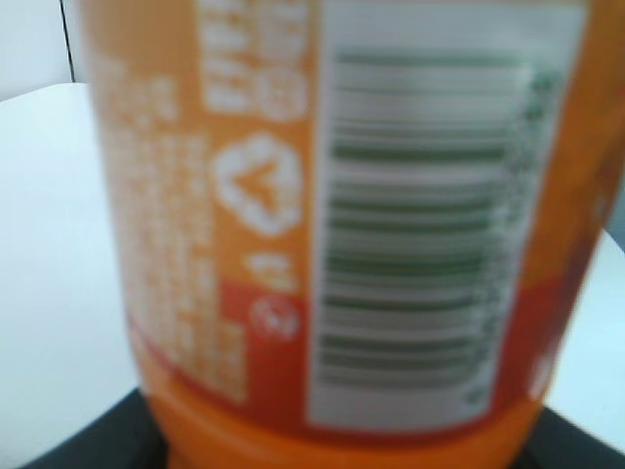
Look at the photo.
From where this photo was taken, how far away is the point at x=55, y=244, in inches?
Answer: 11.2 in
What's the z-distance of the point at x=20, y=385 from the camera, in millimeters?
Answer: 192 mm
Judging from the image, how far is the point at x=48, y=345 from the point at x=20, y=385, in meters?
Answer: 0.023 m
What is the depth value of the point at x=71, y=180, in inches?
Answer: 14.3 in
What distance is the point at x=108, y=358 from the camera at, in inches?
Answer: 8.2 in
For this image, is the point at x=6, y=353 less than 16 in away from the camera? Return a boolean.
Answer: true
